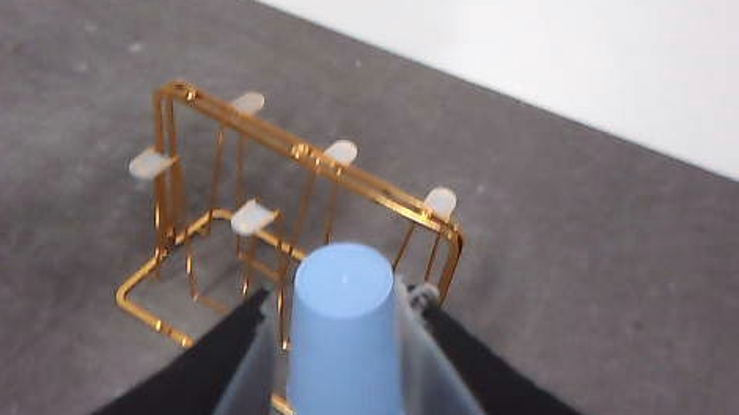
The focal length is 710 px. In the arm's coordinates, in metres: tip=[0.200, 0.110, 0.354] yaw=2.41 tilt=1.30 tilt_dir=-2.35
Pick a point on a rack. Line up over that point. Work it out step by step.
Rack: pixel (211, 106)
Where the gripper would land: below the picture
Gap right in the picture ≈ -0.064 m
Gap up in the picture ≈ 0.321 m
Picture right, in the arm's axes = (cos(yaw), sin(yaw)) = (cos(2.41), sin(2.41)) = (-0.744, 0.668)
Picture up, in the arm's axes = (-sin(yaw), cos(yaw)) = (-0.668, -0.744)
Move = gap right × picture right + gap up × picture up = -0.064 × (-0.744, 0.668) + 0.321 × (-0.668, -0.744) = (-0.167, -0.282) m
Target = tip + move = (0.200, 0.110) + (-0.167, -0.282) = (0.033, -0.172) m
Length of the move = √((-0.167)² + (-0.282)²) = 0.328 m
Lined up before moving (within 0.02 m)? 0.328 ≥ 0.02, so no
